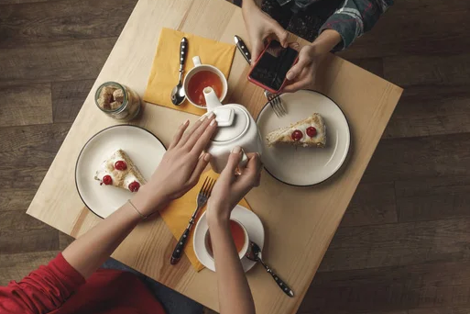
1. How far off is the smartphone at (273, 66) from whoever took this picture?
1152 mm
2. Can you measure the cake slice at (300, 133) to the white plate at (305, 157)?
61 mm
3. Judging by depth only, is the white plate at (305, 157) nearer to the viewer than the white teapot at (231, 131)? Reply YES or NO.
NO
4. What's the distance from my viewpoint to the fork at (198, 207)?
1168 mm
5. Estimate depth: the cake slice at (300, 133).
1157 mm
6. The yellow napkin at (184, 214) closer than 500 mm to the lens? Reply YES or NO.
NO
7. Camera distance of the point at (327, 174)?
1169 mm
